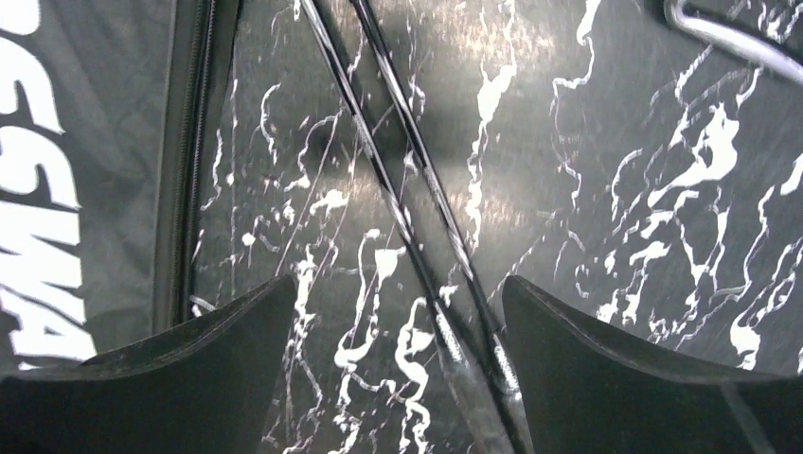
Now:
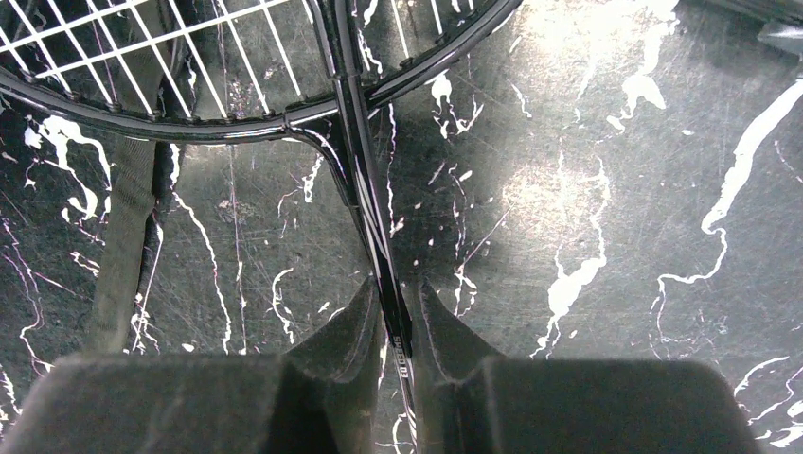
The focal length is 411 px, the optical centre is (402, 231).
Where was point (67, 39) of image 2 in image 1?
out of view
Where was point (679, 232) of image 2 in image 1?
[563, 41]
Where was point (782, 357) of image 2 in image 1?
[638, 149]
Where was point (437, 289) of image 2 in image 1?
[397, 97]
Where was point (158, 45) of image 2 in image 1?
out of view
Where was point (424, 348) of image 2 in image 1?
on the gripper
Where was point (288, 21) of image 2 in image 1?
out of view
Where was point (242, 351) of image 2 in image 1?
[230, 176]
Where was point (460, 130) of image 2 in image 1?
out of view
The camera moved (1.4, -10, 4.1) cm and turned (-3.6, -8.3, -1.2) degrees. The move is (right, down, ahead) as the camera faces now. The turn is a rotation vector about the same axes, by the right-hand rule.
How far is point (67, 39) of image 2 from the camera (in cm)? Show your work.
Match in image 1: out of view, so can't triangulate
Depth by eye ≈ 12.6 cm
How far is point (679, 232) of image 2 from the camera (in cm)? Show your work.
Match in image 1: (563, 41)
Lens distortion: small
Corrected for the turn = (563, 41) rotated by (3.6, 8.3, 1.2) degrees = (648, -3)
Parallax in y = -3 - 232 = -235 px
Pixels from centre = -3 - 231 = -234 px
Depth = (focal length × move down - pixels from centre × move ahead) / parallax = (411 × (-10) - (-234) × 4.1) / (-235) = (-4110 - (-959.4)) / (-235) = -3150.6 / (-235) = 13.4 cm
